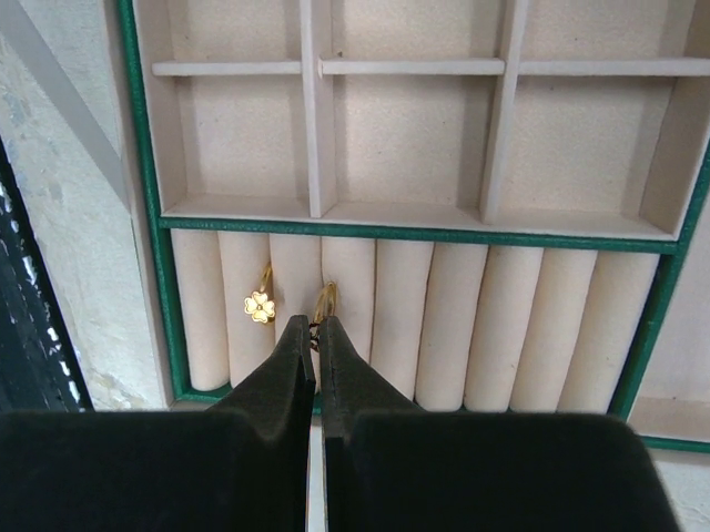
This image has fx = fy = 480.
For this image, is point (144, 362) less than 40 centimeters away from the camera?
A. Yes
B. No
A
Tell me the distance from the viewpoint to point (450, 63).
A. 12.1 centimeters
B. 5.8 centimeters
A
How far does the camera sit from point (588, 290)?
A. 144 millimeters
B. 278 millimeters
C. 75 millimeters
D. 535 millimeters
A
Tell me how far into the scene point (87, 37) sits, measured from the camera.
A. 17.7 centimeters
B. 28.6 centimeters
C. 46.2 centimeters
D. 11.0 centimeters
A
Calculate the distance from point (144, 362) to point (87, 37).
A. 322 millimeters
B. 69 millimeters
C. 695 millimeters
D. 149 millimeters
D
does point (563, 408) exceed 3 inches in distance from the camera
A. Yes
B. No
A
